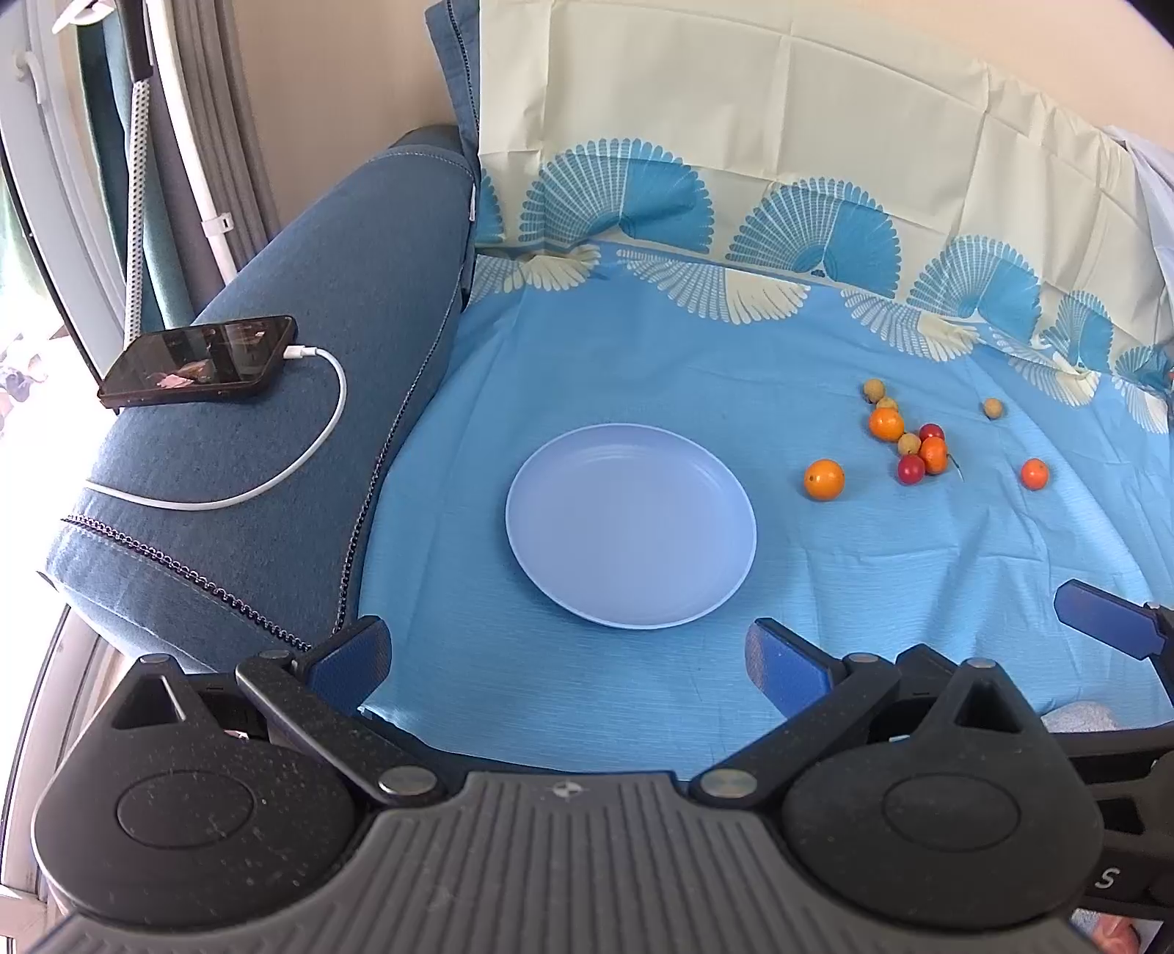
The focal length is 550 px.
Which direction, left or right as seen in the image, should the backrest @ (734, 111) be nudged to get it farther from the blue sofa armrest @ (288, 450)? Right
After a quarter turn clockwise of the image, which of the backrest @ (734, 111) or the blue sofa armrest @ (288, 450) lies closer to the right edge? The backrest
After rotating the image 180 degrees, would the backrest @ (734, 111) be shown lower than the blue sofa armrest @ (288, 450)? Yes
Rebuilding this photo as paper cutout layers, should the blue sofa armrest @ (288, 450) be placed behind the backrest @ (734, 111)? No
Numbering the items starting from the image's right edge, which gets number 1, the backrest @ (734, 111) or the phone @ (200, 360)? The backrest
